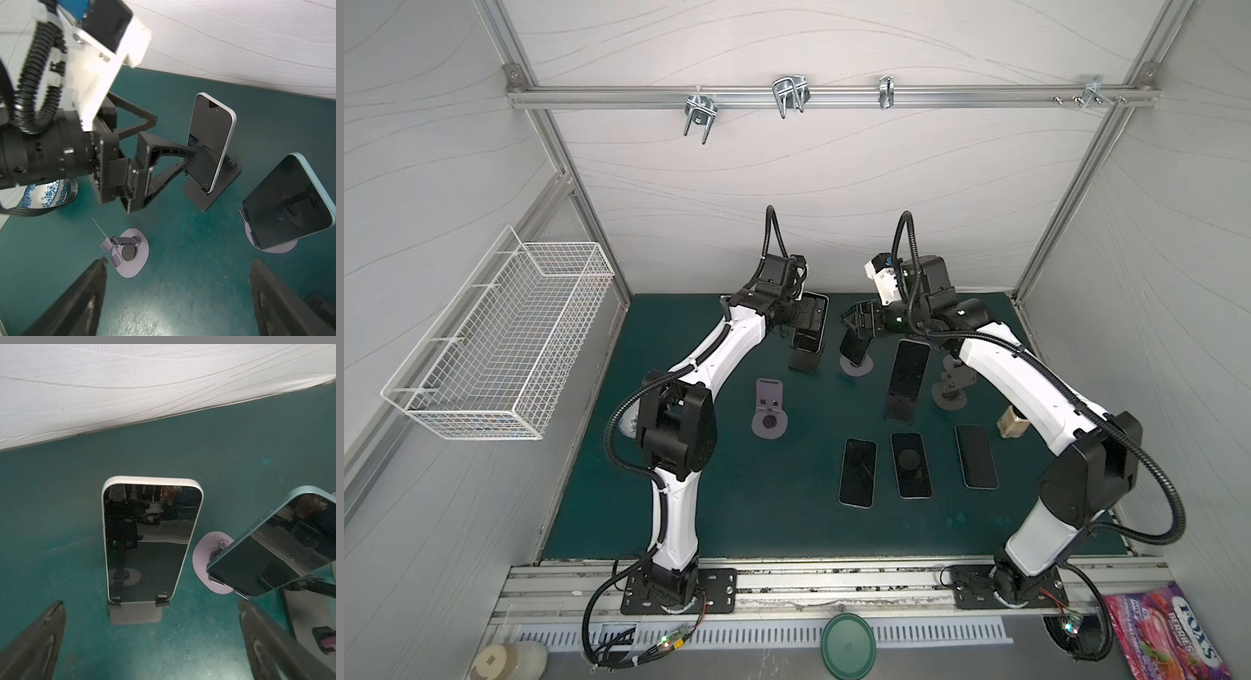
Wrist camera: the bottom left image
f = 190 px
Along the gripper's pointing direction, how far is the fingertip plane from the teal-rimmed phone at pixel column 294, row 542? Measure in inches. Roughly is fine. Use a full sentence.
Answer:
The along-axis distance from the fingertips to the teal-rimmed phone at pixel column 294, row 542 works out to 3 in.
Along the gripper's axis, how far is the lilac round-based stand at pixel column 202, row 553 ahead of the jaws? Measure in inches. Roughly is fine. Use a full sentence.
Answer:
Looking down the gripper's axis, the fingertips are behind the lilac round-based stand at pixel column 202, row 553 by 7 in.
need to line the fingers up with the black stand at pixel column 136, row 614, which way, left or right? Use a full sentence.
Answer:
The side of the gripper that the black stand at pixel column 136, row 614 is on is the left.
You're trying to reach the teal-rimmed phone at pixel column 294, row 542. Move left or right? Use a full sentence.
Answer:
For alignment with the teal-rimmed phone at pixel column 294, row 542, the direction of travel is right.
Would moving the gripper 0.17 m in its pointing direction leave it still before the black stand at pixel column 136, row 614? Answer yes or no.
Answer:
no
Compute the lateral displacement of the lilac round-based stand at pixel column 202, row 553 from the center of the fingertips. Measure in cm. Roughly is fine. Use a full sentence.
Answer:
The side offset from the fingertips to the lilac round-based stand at pixel column 202, row 553 works out to 8 cm to the right.
